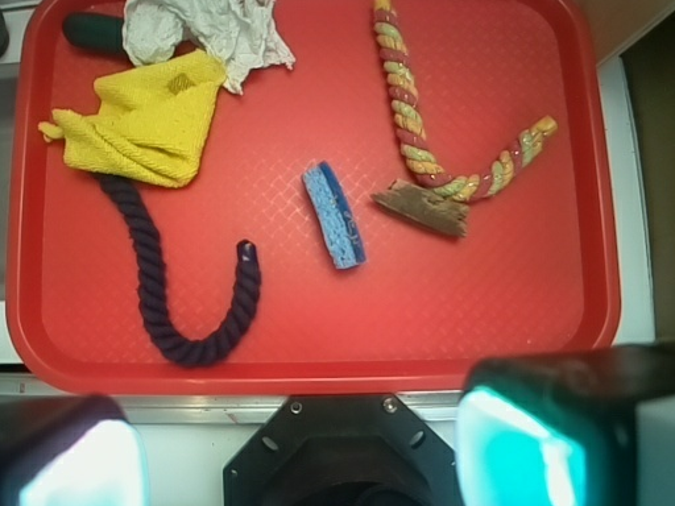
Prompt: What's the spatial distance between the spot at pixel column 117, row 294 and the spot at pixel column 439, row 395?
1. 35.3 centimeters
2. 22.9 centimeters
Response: 2

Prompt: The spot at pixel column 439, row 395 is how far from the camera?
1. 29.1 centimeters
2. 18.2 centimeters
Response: 1

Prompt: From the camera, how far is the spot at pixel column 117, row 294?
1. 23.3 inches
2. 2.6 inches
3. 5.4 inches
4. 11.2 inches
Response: 4

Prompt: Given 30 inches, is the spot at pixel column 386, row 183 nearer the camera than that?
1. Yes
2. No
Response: 1

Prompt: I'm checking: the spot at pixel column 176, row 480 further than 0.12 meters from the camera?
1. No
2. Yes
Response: 2

